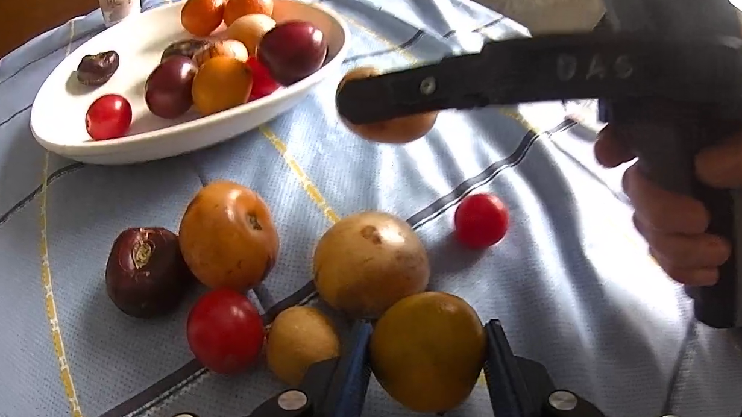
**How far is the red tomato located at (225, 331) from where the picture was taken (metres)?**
0.109 metres

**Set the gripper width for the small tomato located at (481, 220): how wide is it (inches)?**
1.1 inches

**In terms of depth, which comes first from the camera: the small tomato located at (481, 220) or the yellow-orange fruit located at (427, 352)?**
the yellow-orange fruit

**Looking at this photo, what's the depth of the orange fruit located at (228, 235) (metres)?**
0.121 metres

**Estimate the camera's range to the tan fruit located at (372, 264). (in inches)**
5.1 inches

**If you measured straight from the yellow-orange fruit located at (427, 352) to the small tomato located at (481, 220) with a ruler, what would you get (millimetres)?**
90 millimetres

